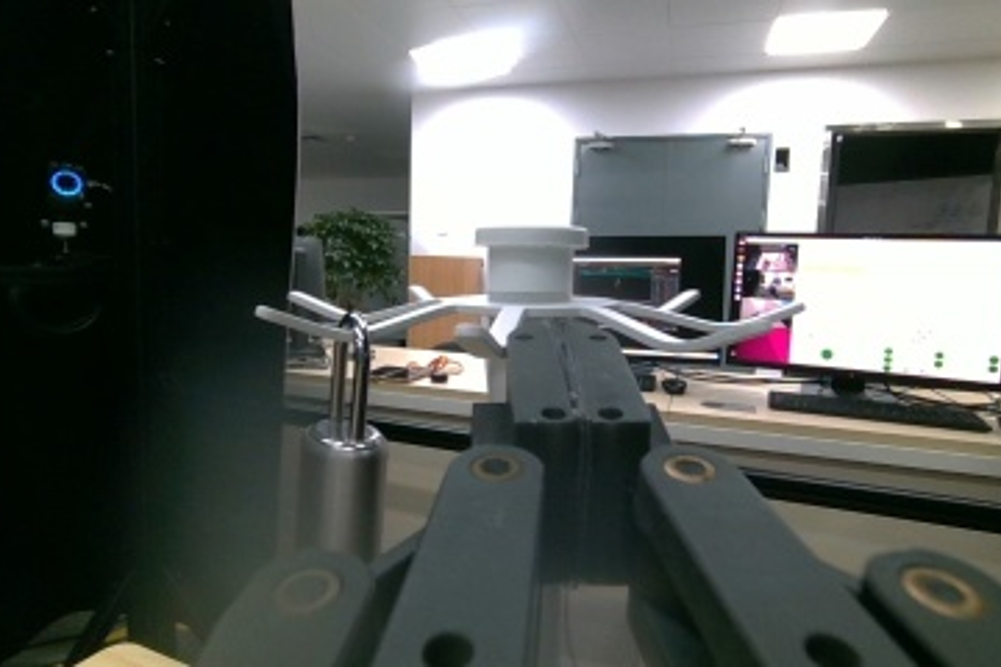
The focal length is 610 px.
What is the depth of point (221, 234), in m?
1.36
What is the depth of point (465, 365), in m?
1.90
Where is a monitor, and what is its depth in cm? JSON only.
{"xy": [902, 323], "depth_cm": 141.7}
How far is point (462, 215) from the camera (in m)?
5.09
